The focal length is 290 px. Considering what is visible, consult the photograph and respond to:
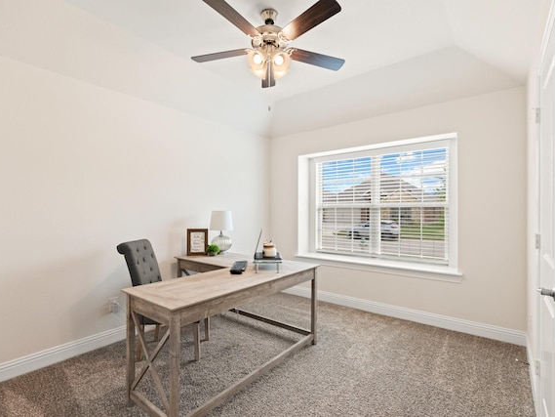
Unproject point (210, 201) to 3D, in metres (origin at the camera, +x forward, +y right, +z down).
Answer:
(3.90, -0.90, -0.09)

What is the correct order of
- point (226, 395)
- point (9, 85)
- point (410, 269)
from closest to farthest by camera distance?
point (226, 395) → point (9, 85) → point (410, 269)

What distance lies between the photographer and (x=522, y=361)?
244cm

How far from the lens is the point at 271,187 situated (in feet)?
15.9

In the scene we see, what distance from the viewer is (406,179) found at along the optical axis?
374 centimetres

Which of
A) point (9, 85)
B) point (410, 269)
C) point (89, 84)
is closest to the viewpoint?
point (9, 85)

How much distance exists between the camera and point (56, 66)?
2515mm

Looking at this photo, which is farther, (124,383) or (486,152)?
(486,152)

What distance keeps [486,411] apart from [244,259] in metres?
2.33

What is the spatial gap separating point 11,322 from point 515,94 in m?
4.85

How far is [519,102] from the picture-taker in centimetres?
273

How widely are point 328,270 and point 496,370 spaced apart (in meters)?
2.14

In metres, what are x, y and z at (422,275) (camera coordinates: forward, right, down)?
(3.33, 1.68, 0.78)

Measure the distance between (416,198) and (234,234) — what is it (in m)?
2.53

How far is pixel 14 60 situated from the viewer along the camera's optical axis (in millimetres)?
2348

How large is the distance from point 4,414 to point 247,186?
330 centimetres

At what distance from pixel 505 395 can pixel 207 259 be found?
9.20 feet

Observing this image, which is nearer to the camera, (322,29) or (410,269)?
(322,29)

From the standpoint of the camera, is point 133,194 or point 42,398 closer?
point 42,398

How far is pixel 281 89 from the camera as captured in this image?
12.4 ft

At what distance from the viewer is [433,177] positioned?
3523 millimetres

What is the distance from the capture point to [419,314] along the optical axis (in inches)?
131

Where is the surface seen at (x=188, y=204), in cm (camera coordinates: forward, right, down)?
(364, -110, -5)
